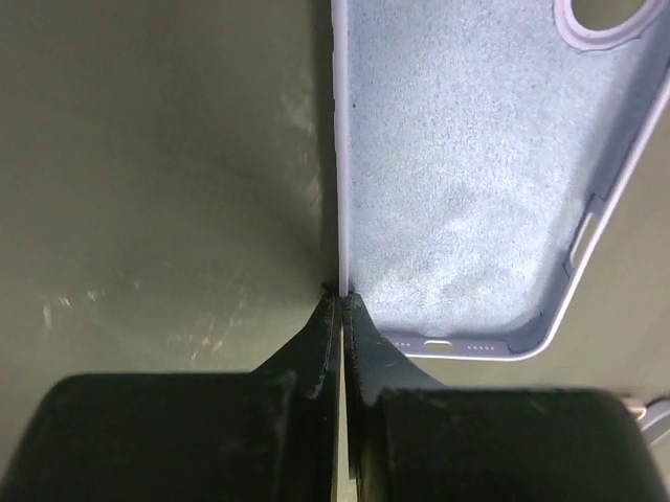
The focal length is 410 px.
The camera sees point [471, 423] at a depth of 3.2 cm.
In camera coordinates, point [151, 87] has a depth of 8.9 cm.
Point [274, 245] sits 12.7 cm from the camera.
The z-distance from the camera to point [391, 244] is 14.2 cm.
